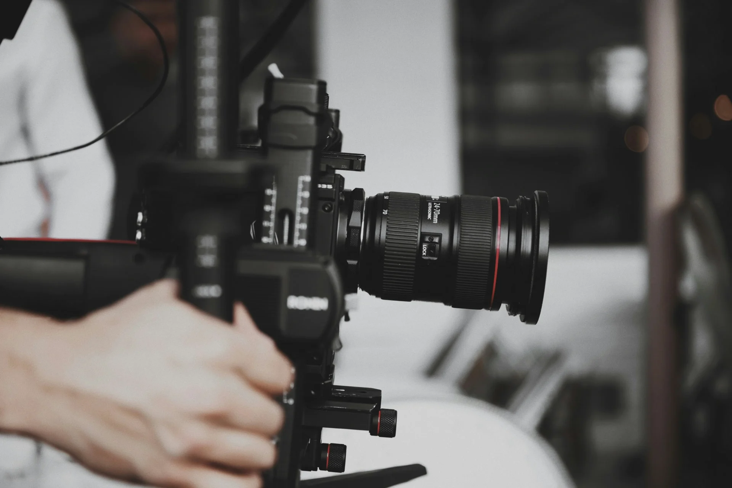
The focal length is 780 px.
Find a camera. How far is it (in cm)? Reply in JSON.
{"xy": [386, 227], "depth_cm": 63.1}
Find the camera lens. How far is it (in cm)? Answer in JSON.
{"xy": [457, 250], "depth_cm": 64.1}
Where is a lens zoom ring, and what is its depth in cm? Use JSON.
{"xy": [474, 252], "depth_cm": 63.3}
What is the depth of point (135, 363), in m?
0.407
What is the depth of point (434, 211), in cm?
65.3
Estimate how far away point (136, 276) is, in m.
0.511
